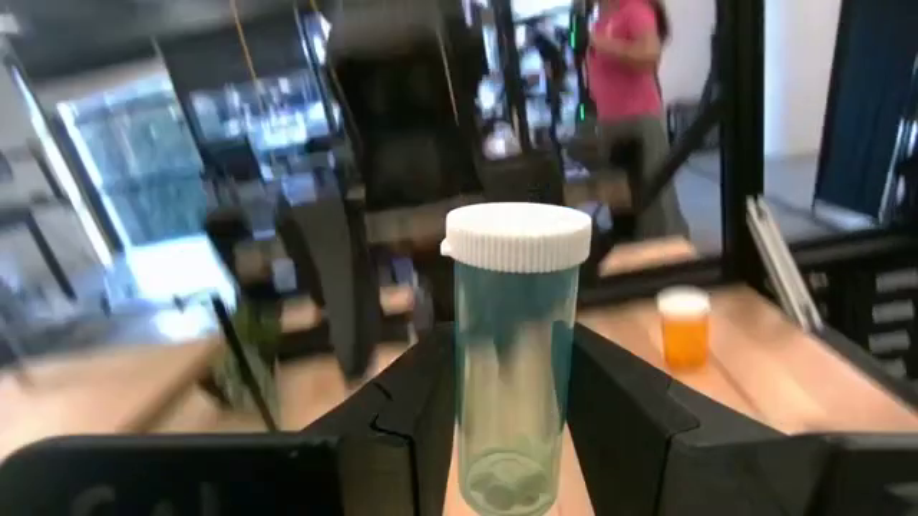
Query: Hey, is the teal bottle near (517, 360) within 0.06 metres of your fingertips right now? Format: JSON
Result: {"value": true}
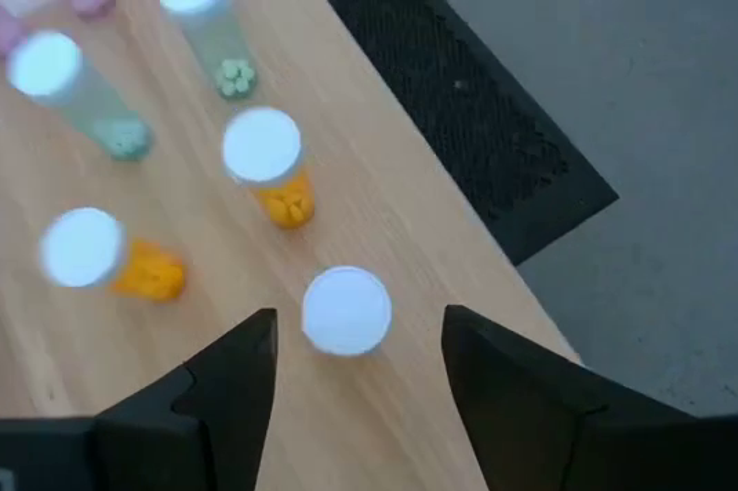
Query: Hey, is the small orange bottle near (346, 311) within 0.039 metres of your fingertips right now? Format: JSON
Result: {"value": true}
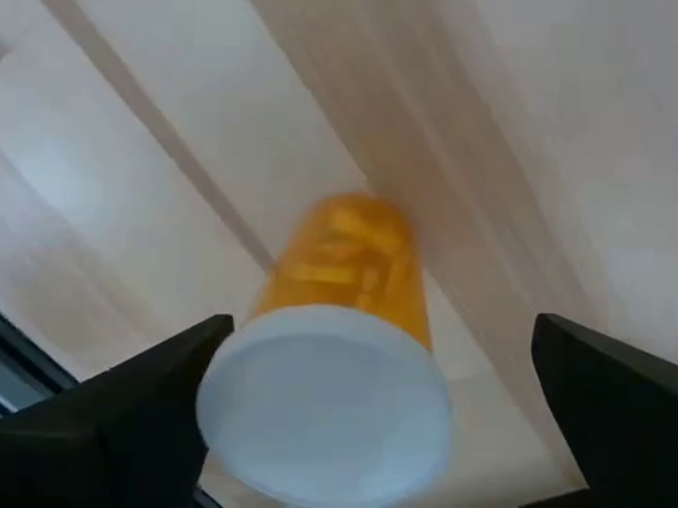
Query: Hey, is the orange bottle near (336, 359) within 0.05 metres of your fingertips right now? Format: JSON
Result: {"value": true}
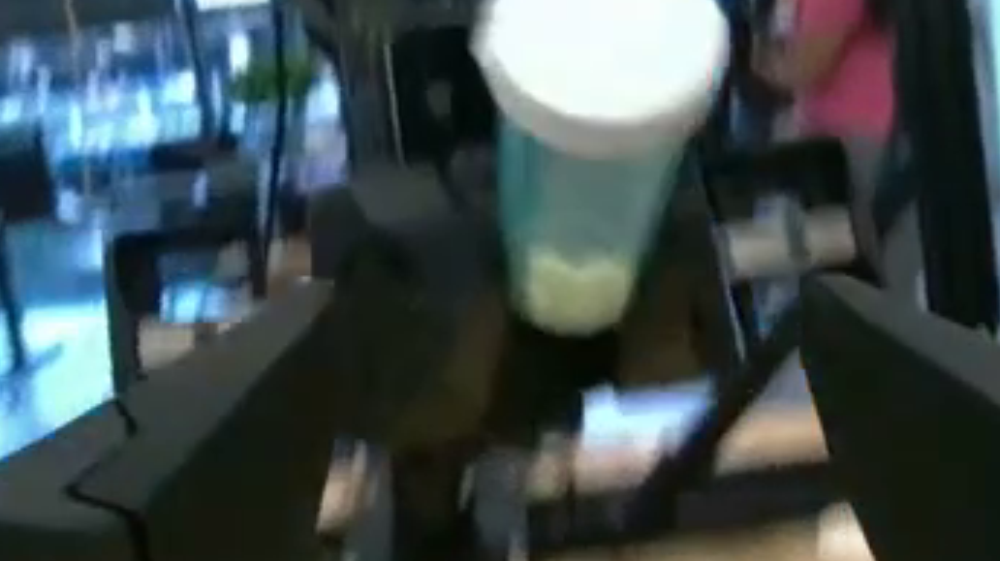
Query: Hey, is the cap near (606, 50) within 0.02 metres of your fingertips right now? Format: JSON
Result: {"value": false}
